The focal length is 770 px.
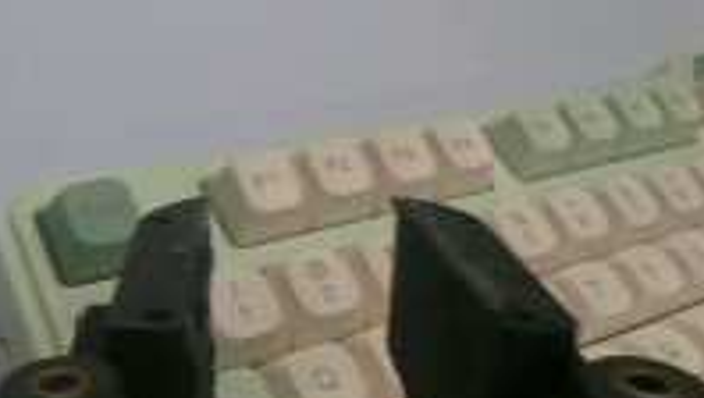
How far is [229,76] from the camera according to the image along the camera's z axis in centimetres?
25.7

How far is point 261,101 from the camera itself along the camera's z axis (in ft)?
0.827

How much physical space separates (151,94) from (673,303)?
15.5cm

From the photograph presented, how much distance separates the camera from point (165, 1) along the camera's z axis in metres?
0.278

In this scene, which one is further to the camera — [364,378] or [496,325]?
[364,378]

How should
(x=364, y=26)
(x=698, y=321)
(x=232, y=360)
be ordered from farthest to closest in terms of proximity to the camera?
(x=364, y=26), (x=698, y=321), (x=232, y=360)

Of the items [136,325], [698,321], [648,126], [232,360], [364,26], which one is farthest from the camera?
[364,26]

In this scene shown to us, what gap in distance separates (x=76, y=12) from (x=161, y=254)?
0.664ft

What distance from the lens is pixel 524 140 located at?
0.211m

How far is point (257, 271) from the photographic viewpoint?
15.0cm

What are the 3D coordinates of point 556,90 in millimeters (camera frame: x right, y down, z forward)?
(76, -41, 315)

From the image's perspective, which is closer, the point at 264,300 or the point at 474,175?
the point at 264,300

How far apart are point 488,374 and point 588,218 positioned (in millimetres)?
124

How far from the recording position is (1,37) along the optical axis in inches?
9.26

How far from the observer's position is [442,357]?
0.093 metres

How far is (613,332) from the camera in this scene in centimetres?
18.3

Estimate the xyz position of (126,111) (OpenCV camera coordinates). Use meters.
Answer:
(-0.068, -0.027, 0.229)

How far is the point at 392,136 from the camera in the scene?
0.189m

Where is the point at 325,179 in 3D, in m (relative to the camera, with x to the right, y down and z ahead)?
(-0.006, -0.004, 0.173)

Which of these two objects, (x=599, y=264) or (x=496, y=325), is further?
(x=599, y=264)

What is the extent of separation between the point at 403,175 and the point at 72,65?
0.389ft
